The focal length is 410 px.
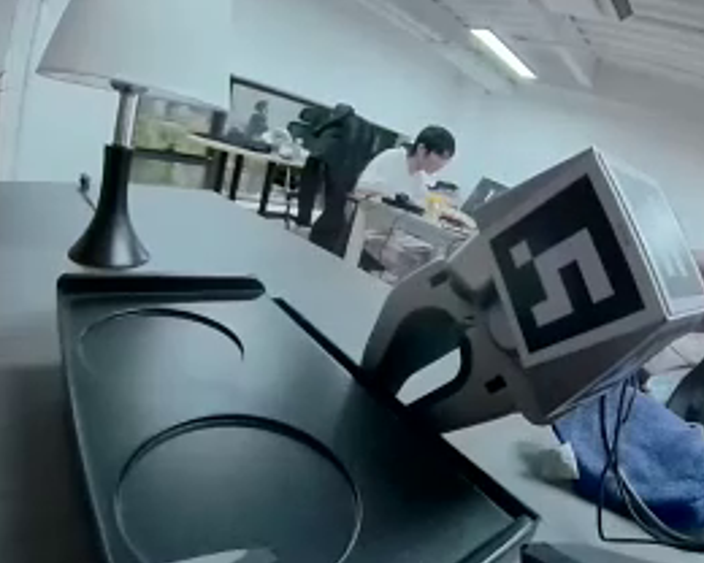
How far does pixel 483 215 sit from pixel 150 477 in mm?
166

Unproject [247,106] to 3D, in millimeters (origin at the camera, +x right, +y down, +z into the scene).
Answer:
(-985, -1656, 3766)

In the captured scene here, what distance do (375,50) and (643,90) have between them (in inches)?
111.52

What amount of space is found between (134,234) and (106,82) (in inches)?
7.10

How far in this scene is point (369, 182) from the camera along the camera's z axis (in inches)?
85.68

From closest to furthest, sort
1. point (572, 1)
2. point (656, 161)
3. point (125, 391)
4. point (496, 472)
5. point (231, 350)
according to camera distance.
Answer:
point (125, 391) < point (231, 350) < point (496, 472) < point (572, 1) < point (656, 161)

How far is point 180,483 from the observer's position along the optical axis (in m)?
0.134

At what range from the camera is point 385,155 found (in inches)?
86.62

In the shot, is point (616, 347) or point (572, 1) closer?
point (616, 347)

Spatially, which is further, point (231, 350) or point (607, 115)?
point (607, 115)

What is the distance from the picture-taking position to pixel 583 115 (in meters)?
3.997

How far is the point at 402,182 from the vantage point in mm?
2157

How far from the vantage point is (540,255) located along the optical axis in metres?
0.143

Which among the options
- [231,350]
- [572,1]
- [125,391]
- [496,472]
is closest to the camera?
[125,391]

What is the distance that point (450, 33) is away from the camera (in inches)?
155.66

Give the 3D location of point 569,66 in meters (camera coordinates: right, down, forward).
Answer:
(2.176, -2.278, 3.716)

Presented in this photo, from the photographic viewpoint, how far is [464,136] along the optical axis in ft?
15.757

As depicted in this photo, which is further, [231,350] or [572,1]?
[572,1]

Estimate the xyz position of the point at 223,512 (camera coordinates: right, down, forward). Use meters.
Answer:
(-0.047, 0.081, 0.129)

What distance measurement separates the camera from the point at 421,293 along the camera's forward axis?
0.741 feet

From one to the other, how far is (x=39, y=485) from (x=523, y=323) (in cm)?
25.2

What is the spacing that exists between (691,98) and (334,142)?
3.871 m

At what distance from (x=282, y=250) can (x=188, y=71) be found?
351 millimetres
